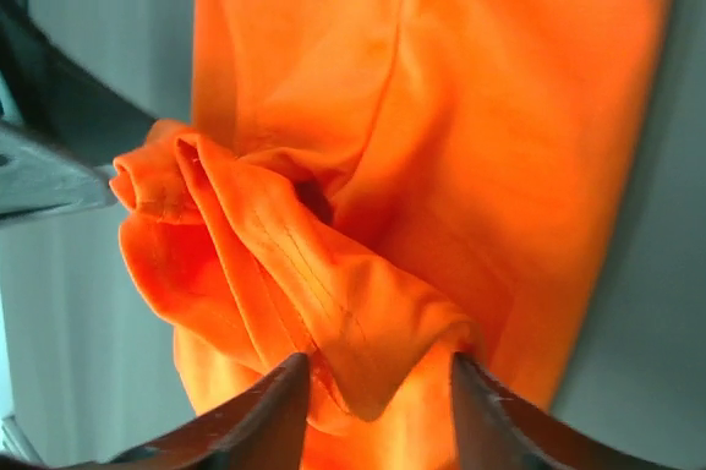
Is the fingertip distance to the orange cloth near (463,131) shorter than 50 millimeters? nope
